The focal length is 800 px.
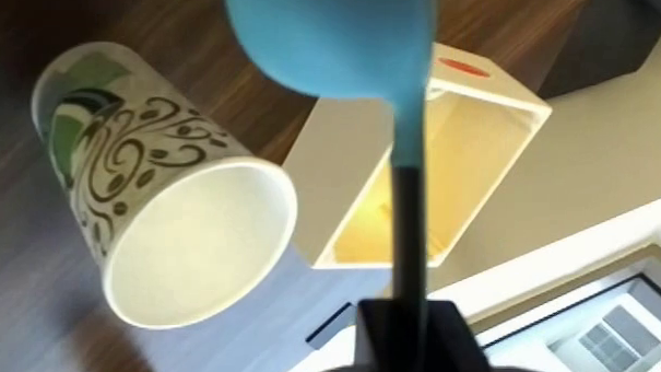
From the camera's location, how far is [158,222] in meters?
0.327

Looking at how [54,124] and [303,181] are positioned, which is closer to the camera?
[54,124]

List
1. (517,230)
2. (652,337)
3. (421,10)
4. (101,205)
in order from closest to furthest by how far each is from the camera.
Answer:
(421,10), (101,205), (517,230), (652,337)

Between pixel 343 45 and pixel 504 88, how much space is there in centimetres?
37.1

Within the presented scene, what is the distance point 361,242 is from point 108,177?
0.255m

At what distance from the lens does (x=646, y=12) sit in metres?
1.683

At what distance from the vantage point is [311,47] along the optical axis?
15.6 centimetres

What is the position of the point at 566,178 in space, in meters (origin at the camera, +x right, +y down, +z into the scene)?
(0.436, -0.010, 1.550)

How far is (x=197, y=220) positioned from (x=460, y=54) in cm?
25.1

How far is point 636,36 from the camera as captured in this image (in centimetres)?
172.9

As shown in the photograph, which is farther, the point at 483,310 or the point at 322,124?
the point at 483,310

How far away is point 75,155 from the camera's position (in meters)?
0.323

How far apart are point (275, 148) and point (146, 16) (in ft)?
0.448

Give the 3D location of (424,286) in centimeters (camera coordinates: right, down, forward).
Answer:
(1.8, 2.0, 15.6)

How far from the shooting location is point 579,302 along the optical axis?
1578 millimetres

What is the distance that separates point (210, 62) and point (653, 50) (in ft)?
5.384

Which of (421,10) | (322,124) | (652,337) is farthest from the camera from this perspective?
(652,337)

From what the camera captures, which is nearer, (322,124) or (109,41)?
(109,41)

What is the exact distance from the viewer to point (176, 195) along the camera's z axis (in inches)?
12.87

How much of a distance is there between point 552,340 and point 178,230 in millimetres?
1438

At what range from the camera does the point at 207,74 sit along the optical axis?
0.421 meters

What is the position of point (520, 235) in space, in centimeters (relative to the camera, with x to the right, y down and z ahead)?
(32.4, 8.8, 141.1)

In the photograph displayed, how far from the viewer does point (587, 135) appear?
1.656 metres
